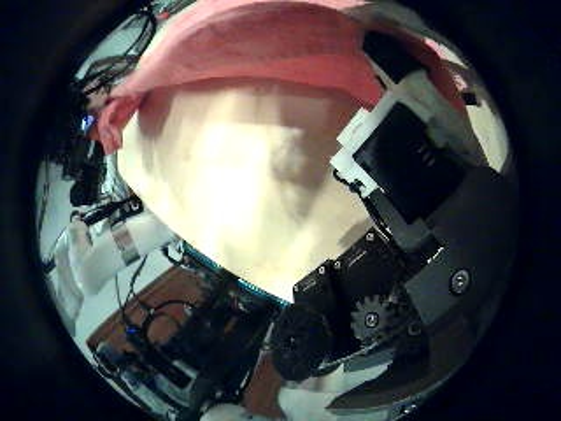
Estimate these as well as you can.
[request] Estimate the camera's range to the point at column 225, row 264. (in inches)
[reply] 7.4 inches
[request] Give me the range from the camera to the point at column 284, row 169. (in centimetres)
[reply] 11.1 centimetres
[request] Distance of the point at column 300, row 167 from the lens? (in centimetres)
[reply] 10.6 centimetres
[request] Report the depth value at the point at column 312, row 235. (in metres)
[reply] 0.122 metres
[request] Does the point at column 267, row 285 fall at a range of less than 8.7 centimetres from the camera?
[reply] No
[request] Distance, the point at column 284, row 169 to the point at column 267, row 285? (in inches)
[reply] 6.2 inches
